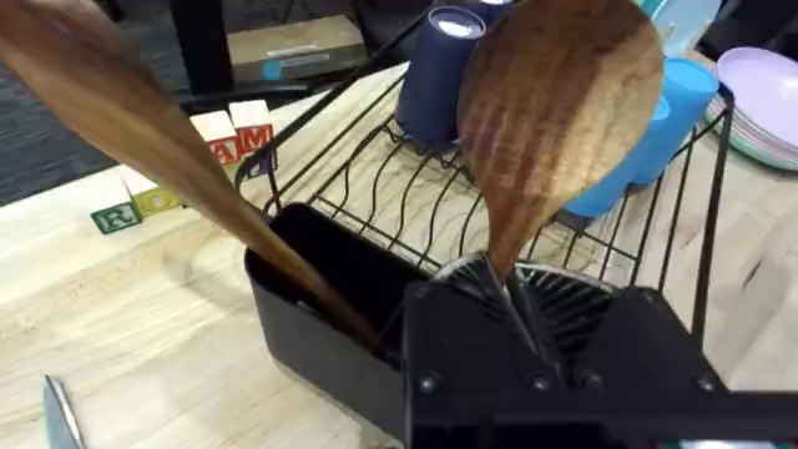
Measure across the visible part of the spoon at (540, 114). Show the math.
Actual size ≈ 7.0 cm
Endpoints: (475, 51), (603, 176)
Size in the image = √((603 − 475)² + (176 − 51)²) = 179 px
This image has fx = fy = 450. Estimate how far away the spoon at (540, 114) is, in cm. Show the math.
Distance from the camera = focal length × actual size / size in the image = 450 × 7.0 / 179 = 17.6 cm
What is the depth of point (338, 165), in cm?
43.2
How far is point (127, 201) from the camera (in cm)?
34.1
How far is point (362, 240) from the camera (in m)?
0.227
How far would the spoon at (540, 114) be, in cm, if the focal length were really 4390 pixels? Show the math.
Distance from the camera = focal length × actual size / size in the image = 4390 × 7.0 / 179 = 171.7 cm
